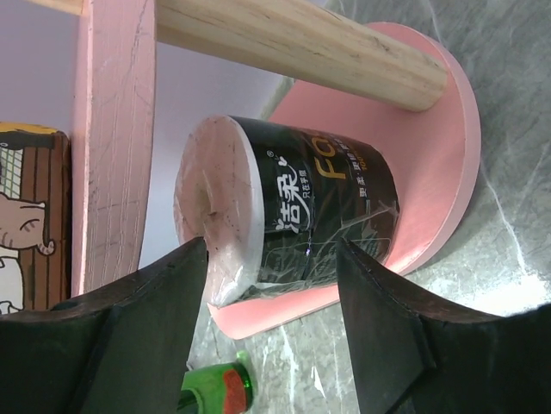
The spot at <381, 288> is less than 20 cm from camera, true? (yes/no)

Yes.

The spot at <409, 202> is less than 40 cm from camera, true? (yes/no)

Yes.

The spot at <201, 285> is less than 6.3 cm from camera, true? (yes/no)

No.

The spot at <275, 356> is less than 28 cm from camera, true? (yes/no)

No.

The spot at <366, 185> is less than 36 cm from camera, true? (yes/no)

Yes.

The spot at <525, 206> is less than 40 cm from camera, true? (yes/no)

Yes.

